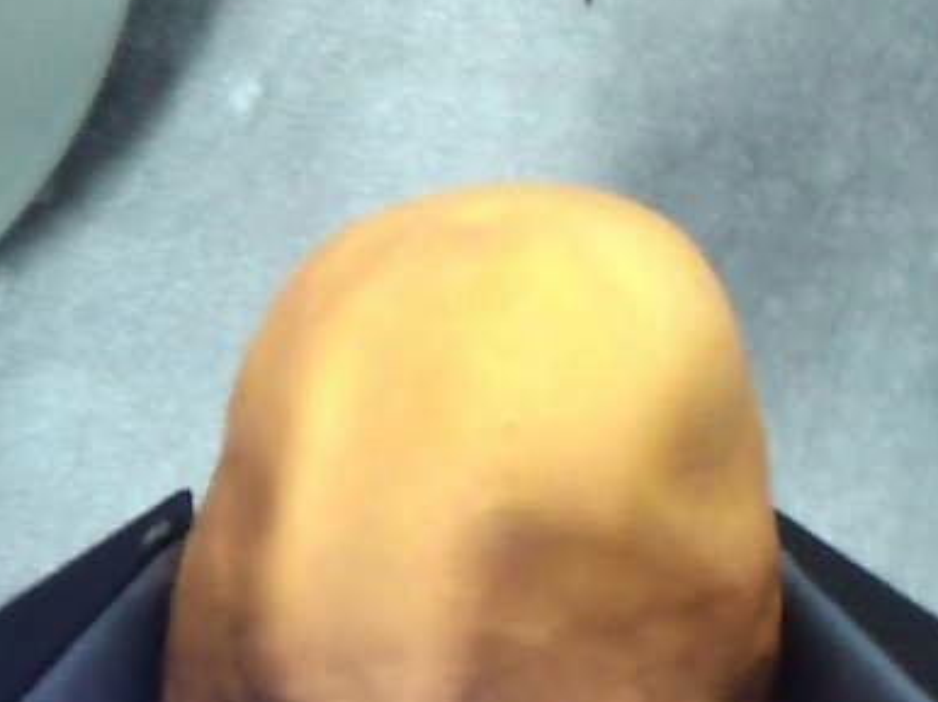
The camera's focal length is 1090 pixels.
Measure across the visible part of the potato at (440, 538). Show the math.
Real span: about 5.6 cm
Opposite edges: (188, 538), (776, 538)
Span in the image = 776 - 188 = 588 px
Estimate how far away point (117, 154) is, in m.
0.27
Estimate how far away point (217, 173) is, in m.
0.27
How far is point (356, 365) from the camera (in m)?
0.09
